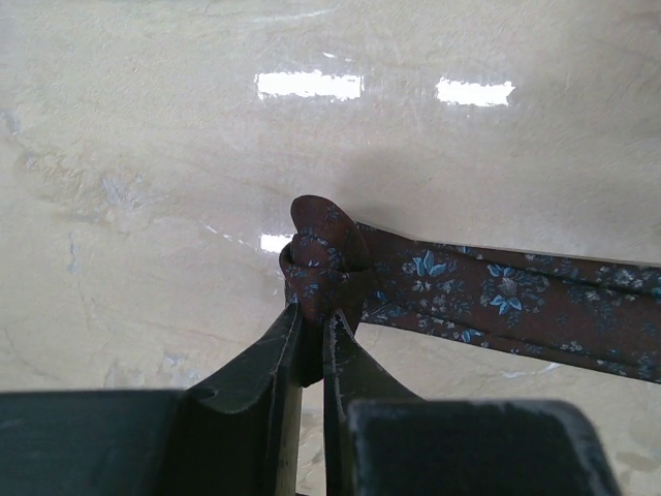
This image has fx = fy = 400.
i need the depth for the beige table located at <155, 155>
21.3 centimeters
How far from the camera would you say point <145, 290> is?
23.4 centimeters
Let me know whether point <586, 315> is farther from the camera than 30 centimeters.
Nope
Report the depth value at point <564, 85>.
16.9 centimeters
